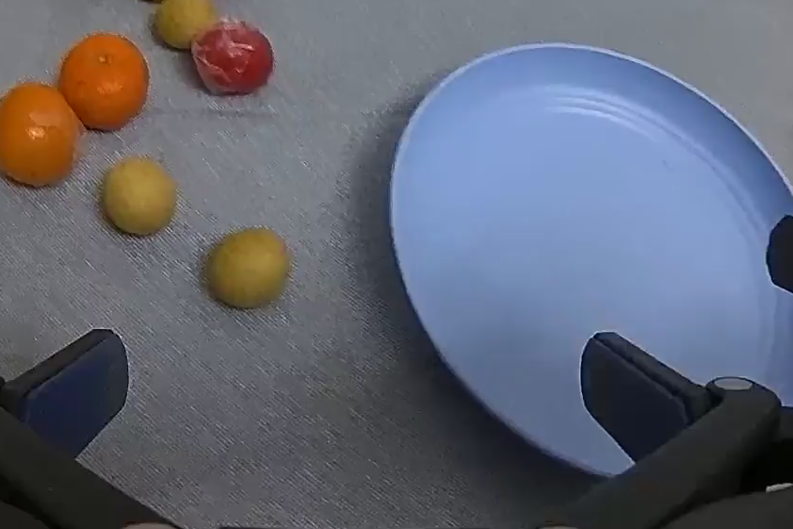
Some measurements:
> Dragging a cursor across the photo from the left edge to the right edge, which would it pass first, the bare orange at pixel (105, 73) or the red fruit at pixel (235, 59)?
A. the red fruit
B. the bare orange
B. the bare orange
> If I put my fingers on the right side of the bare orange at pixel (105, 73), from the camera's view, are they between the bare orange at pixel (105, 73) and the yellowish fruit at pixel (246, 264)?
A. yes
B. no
A. yes
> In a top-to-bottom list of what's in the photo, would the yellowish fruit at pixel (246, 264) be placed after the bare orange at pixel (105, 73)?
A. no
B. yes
B. yes
